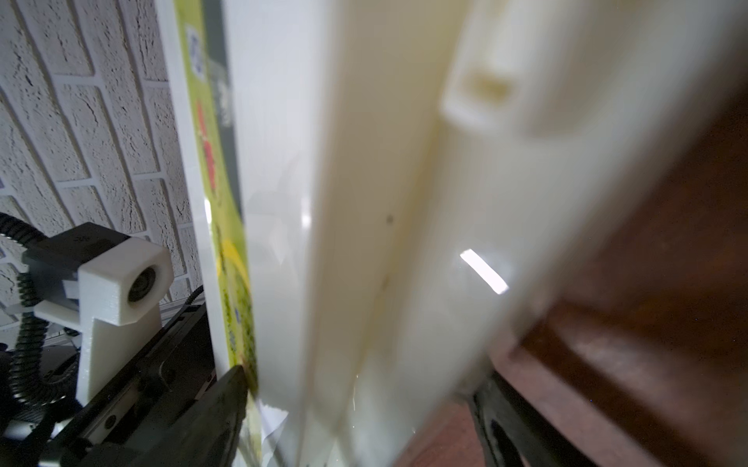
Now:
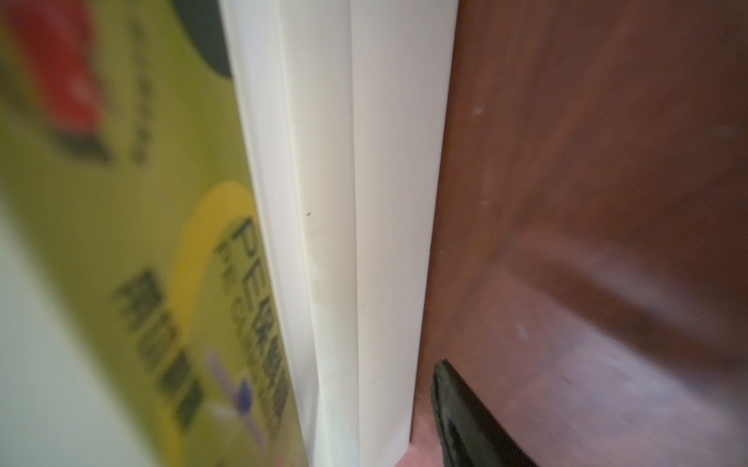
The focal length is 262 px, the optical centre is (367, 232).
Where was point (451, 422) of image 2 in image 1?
on the gripper
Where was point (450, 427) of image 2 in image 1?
on the gripper
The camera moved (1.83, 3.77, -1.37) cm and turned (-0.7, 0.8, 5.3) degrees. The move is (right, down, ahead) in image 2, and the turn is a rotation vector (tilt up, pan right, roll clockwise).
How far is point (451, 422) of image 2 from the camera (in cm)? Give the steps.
Same point in image 1: it moves with the camera, so can't triangulate
Depth by eye: about 8.1 cm
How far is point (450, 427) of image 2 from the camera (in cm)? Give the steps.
Same point in image 1: it moves with the camera, so can't triangulate
Depth by eye: about 8.2 cm
